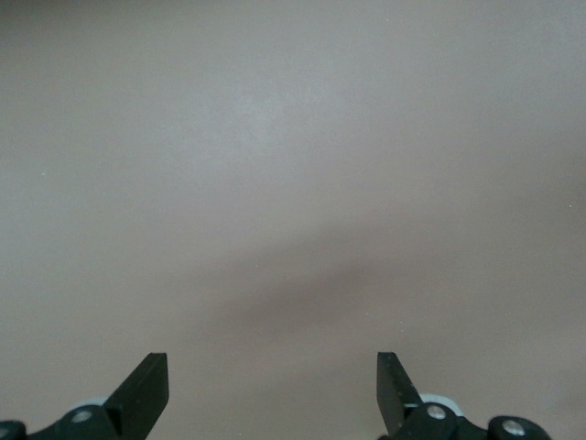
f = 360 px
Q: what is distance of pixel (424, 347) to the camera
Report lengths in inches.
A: 24.0 in
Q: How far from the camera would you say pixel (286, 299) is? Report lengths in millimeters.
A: 585 mm
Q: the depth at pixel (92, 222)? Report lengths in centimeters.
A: 55.1 cm
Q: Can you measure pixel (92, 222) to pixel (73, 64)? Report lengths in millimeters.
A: 233 mm
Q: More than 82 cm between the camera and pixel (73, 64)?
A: no
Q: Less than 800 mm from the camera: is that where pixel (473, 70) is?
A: yes
